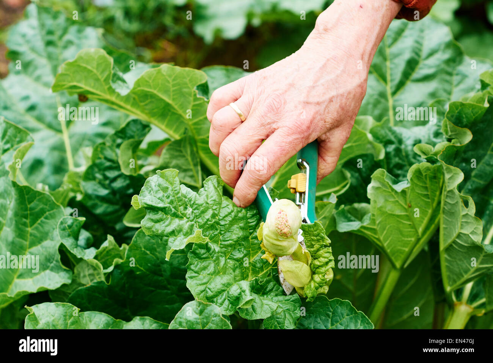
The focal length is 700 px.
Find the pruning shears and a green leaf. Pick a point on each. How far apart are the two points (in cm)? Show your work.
Pruning shears: pixel (300, 193), depth ≈ 66.3 cm
Green leaf: pixel (145, 96), depth ≈ 77.9 cm
Gap across the image ≈ 19.6 cm
Depth gap = 77.9 − 66.3 = 11.6 cm
Distance = √(gap across the image² + depth gap²) = √(19.6² + 11.6²) = 22.8 cm
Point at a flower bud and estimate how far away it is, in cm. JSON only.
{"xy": [282, 228], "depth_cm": 58.0}
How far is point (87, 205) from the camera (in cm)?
80.5
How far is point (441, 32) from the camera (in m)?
0.926
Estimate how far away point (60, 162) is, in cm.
96.1
